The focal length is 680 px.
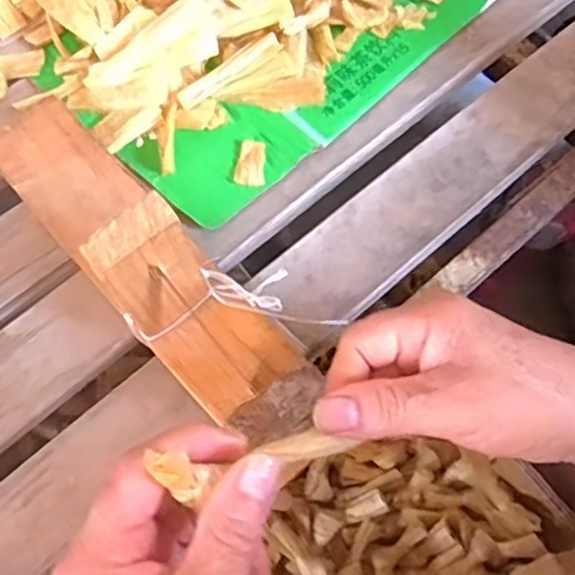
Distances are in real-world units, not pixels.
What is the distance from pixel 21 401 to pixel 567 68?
426mm

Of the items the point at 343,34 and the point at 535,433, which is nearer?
the point at 535,433

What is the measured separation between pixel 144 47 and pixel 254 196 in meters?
0.120

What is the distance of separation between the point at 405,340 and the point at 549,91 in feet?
0.913

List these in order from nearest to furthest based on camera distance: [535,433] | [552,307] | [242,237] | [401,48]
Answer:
[535,433], [242,237], [401,48], [552,307]

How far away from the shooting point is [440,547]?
490 millimetres

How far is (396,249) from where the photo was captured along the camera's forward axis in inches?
16.94

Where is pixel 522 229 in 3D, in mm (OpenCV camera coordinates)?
(150, -37, 438)

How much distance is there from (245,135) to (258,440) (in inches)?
7.89

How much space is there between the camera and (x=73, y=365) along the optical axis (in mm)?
395

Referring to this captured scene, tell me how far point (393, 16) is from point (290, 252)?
19.0 centimetres

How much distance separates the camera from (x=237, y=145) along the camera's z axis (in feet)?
1.440

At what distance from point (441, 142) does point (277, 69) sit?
0.390ft

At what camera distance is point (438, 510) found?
0.508 meters

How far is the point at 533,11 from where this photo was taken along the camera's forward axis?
19.48 inches

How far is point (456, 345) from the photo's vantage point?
0.924 feet

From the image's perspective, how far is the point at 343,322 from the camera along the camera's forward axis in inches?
15.89

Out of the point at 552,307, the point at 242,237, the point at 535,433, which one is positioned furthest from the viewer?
the point at 552,307

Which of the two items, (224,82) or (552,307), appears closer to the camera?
(224,82)

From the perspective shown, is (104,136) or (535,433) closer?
(535,433)

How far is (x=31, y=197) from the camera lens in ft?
1.343

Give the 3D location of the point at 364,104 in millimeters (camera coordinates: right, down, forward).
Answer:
(51, -123, 457)

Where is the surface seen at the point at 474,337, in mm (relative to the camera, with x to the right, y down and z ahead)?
(77, 21, 281)
